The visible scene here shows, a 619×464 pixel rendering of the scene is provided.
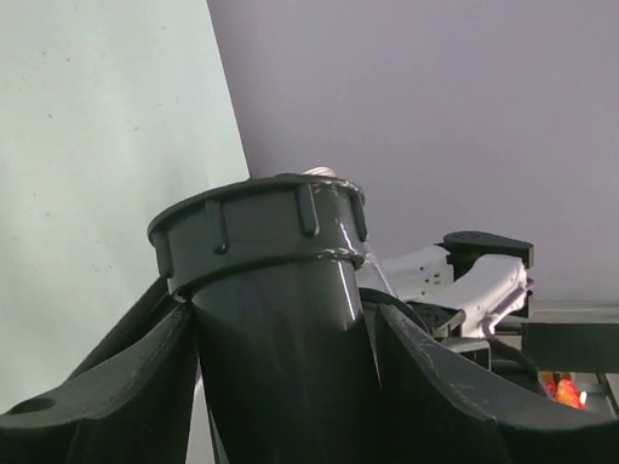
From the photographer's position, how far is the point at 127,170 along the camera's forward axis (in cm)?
50.8

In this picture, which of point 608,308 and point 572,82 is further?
point 608,308

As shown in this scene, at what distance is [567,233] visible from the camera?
32.49 inches

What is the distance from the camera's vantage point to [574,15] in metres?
0.669

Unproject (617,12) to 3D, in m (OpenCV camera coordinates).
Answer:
(0.414, -0.295, 0.658)

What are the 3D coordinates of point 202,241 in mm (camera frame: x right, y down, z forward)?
(-29, 3, 127)

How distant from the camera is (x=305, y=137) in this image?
2.764ft

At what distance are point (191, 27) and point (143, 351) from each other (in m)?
0.649

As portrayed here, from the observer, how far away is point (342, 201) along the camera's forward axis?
138mm

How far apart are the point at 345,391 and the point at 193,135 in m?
0.580

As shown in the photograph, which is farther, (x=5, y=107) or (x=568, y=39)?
(x=568, y=39)

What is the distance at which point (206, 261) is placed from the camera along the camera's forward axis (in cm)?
12.5

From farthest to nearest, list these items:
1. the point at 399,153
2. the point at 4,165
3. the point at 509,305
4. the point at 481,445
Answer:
the point at 399,153 > the point at 509,305 > the point at 4,165 > the point at 481,445

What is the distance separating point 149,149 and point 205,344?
0.467m

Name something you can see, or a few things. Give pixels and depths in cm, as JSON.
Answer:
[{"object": "smooth tube", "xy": [280, 378], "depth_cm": 11.8}, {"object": "ribbed collar", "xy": [258, 230], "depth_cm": 12.5}]

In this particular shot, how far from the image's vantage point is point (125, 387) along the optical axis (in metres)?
0.084

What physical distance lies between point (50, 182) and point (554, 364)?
1.009 meters

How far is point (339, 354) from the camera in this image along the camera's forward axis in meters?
0.124
